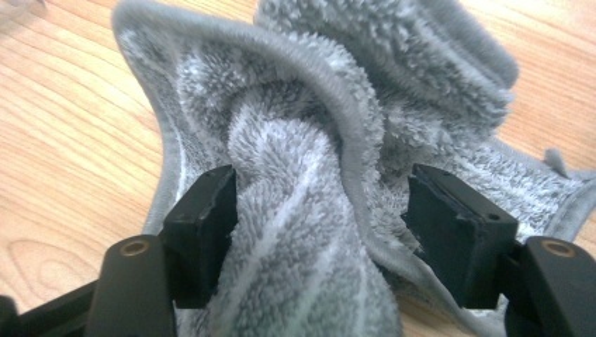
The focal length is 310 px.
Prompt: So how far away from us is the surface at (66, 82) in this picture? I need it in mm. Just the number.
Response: 164

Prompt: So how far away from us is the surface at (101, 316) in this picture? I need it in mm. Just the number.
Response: 48

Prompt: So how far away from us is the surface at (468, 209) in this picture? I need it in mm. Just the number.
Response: 72

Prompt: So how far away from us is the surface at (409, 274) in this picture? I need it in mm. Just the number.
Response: 97

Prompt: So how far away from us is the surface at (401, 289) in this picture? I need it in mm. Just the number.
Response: 108

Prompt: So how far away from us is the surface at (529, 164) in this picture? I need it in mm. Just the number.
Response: 118

